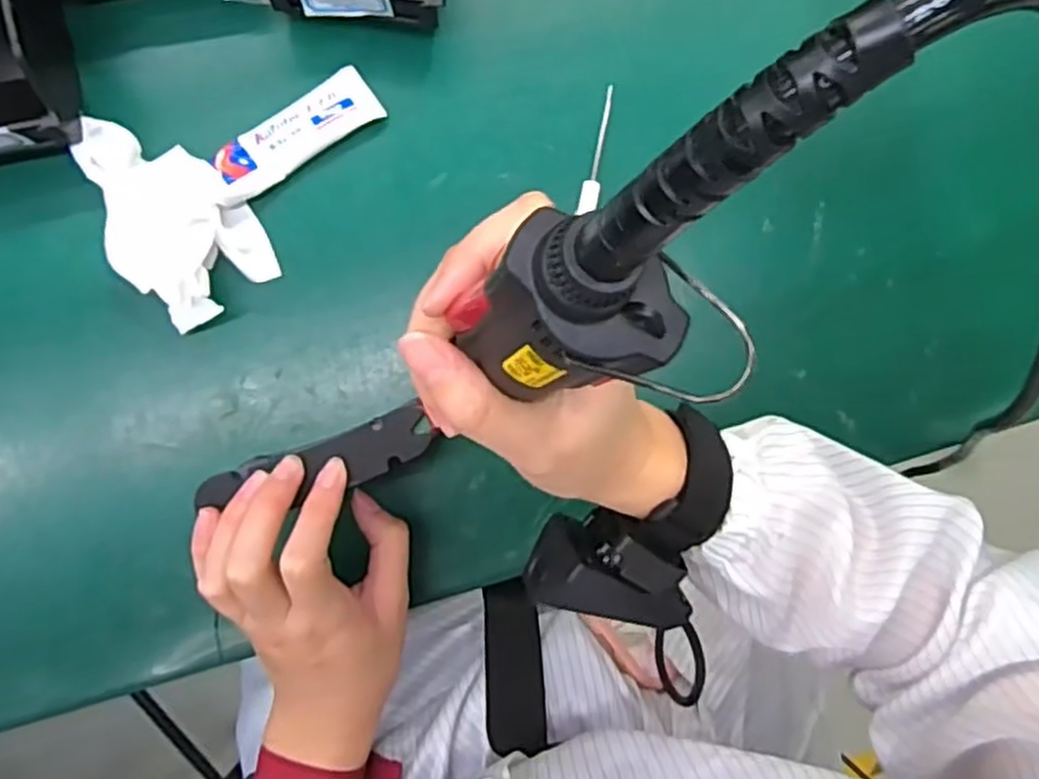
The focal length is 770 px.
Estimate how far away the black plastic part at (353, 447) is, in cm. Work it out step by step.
Edges: (197, 512), (433, 427)
Real size ≈ 11.6 cm
Size in the image = √((433 − 197)² + (512 − 427)²) = 251 px
Depth = focal length × real size / size in the image = 770 × 11.6 / 251 = 35.6 cm
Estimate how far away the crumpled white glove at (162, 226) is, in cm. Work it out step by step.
Edges: (70, 149), (222, 314)
Real size ≈ 12.7 cm
Size in the image = √((222 − 70)² + (314 − 149)²) = 224 px
Depth = focal length × real size / size in the image = 770 × 12.7 / 224 = 43.7 cm
